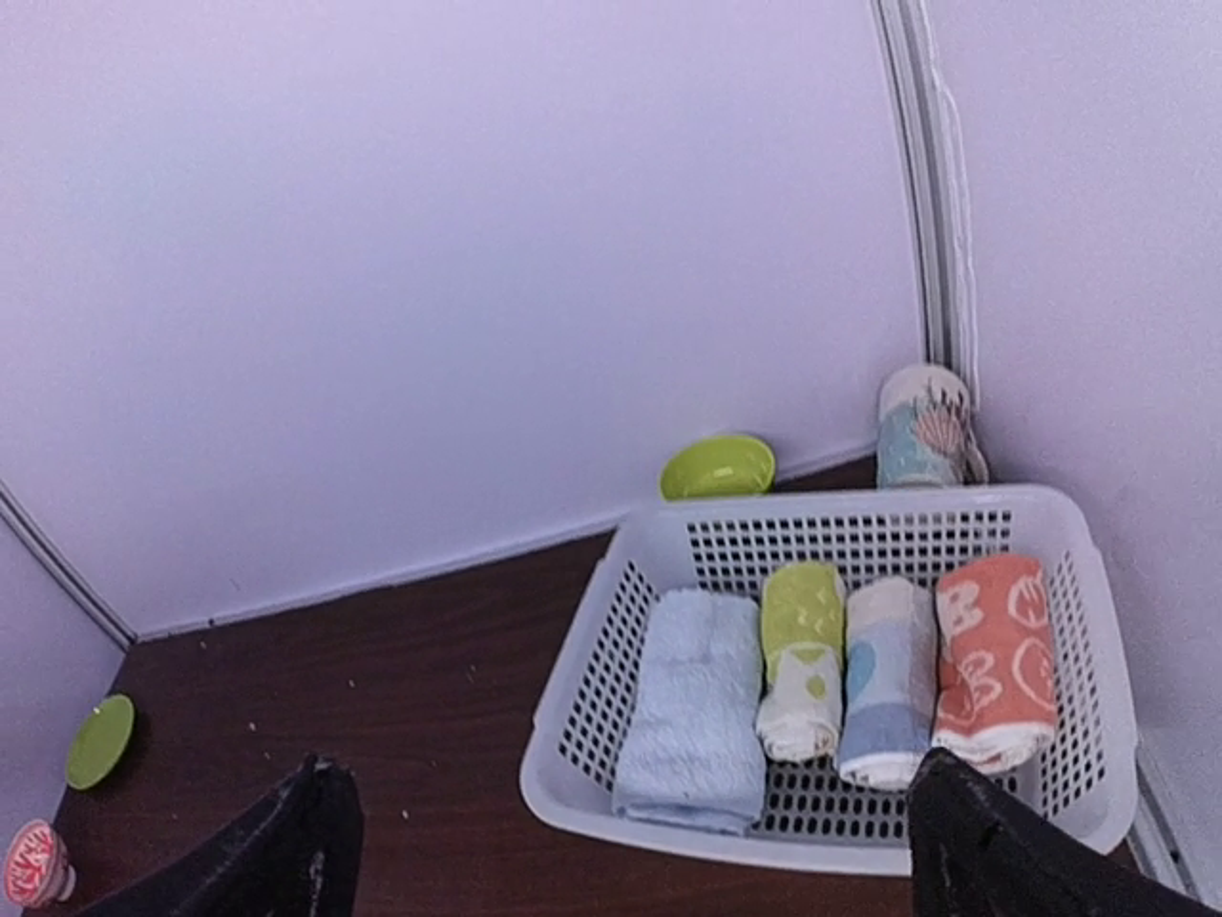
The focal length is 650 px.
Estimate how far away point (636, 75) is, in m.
0.440
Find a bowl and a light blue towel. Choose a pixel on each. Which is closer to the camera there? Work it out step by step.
Bowl: at (718, 467), depth ≈ 63.5 cm
Light blue towel: at (888, 619), depth ≈ 39.3 cm
Comparison: 39.3 < 63.5
Answer: light blue towel
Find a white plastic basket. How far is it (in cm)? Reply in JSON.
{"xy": [821, 826], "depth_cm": 35.9}
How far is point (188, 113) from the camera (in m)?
0.420
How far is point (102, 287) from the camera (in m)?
0.501
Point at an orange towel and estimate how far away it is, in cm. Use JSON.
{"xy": [995, 721], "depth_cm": 30.6}
